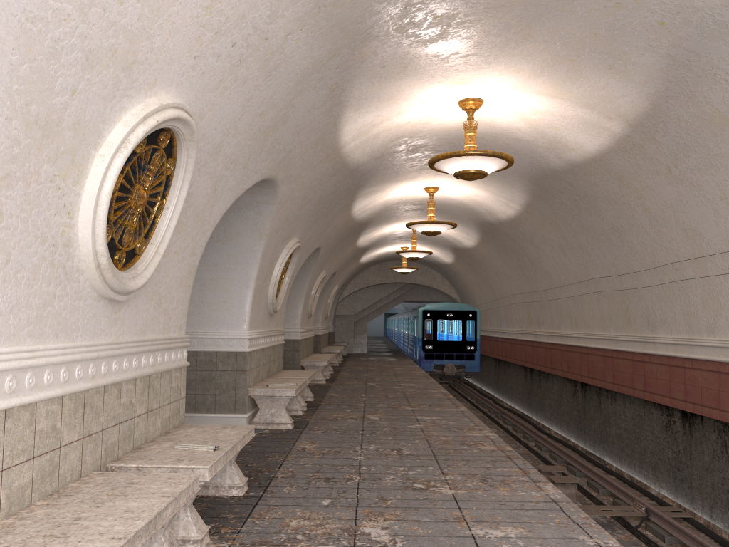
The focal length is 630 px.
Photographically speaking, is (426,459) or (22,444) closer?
(22,444)

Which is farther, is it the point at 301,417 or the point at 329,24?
the point at 301,417

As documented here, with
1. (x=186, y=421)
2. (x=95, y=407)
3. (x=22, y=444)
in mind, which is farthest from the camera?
(x=186, y=421)

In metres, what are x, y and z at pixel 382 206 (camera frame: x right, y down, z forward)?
(0.38, -1.42, 13.35)

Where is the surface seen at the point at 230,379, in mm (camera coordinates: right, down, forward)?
(-1694, 1335, 7971)

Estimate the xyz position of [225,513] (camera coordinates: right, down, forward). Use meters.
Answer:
(-0.98, 1.69, 4.45)

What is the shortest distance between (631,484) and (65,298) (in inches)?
344

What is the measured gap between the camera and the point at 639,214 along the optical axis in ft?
27.2

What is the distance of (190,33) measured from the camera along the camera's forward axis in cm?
339

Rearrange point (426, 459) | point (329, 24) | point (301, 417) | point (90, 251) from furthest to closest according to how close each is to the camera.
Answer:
point (301, 417) > point (426, 459) > point (329, 24) > point (90, 251)

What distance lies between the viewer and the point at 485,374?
22.6 m

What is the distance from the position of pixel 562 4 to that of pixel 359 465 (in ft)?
14.6

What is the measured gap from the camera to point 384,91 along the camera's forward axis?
261 inches

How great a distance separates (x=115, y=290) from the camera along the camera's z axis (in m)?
3.59

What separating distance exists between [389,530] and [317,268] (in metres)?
10.2

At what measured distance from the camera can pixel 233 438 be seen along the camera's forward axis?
4591 millimetres

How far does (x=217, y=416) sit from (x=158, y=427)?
337 cm

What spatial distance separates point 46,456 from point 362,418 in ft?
20.6

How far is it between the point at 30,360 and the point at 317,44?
122 inches

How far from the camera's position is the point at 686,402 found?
26.4 ft

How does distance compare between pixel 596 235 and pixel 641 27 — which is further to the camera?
pixel 596 235

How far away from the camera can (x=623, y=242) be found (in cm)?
918

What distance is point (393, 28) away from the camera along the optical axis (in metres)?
5.24
